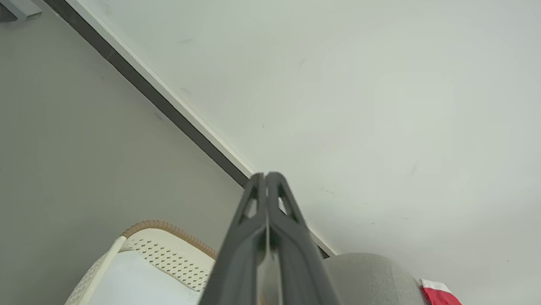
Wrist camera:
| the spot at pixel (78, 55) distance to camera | 614 mm. |
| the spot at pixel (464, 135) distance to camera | 682 mm. |
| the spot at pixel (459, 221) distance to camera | 845 mm. |
